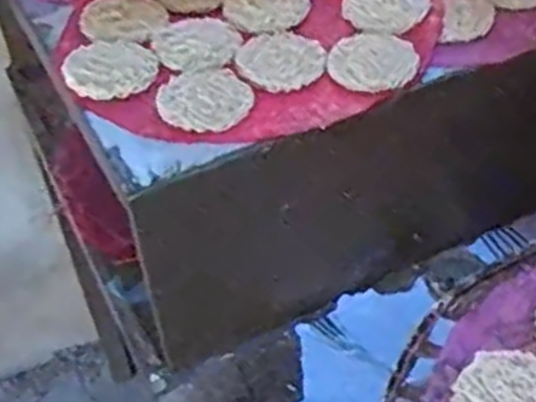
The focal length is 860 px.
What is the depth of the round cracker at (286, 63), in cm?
76.7
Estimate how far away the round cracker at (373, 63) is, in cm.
76.7
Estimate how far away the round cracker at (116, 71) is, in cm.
75.5
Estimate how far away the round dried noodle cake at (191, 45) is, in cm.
79.3
